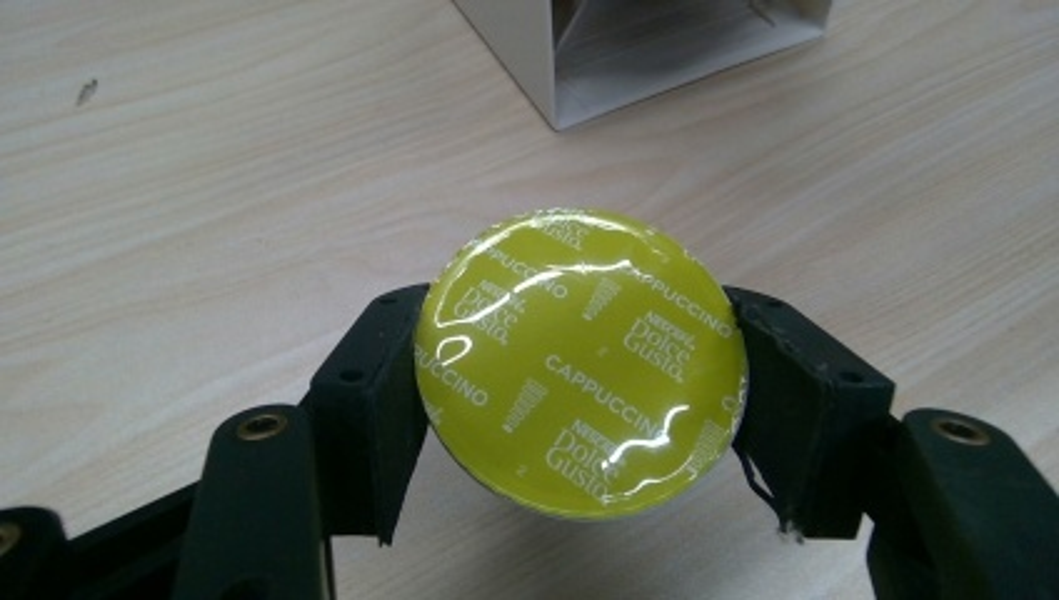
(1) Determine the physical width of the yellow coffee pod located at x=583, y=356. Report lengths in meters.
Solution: 0.051 meters
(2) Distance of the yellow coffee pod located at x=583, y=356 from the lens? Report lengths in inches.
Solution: 3.2 inches
